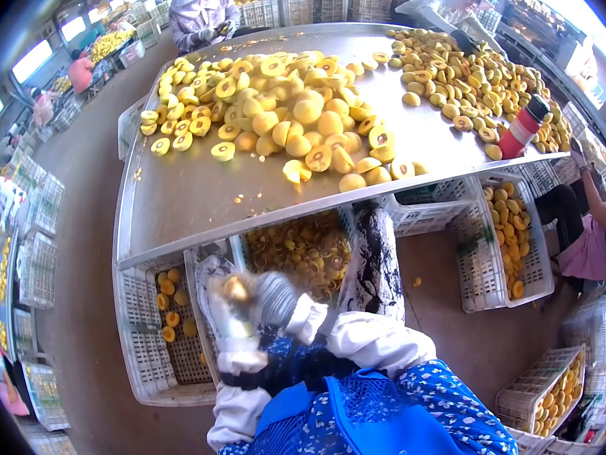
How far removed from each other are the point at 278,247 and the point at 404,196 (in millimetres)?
608

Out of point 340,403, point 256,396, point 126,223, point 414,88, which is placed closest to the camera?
point 340,403

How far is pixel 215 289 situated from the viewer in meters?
0.35

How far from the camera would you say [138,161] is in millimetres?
602

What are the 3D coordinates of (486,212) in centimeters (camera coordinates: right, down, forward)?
(62.0, -5.8, 60.7)

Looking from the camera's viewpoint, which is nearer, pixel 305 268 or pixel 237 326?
pixel 237 326

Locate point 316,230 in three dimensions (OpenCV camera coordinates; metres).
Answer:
(0.043, 0.009, 0.750)

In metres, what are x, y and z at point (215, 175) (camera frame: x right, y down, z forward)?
(-0.227, -0.135, 0.563)

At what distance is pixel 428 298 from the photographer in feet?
2.53

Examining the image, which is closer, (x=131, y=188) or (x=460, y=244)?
(x=131, y=188)

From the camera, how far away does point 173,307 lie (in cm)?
79.8

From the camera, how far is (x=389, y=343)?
28.7 centimetres

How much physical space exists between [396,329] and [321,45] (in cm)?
114.7

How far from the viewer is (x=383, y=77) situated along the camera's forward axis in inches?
29.30

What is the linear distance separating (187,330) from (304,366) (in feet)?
2.11

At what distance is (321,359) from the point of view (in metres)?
0.35

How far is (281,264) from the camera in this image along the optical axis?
28.69 inches

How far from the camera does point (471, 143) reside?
0.58 meters

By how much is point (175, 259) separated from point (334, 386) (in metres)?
0.84

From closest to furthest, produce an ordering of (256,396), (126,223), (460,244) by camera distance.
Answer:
(256,396)
(126,223)
(460,244)

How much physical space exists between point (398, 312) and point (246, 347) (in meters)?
0.30

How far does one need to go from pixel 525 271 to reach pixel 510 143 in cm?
55.1

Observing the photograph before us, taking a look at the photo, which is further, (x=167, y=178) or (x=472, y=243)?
(x=472, y=243)
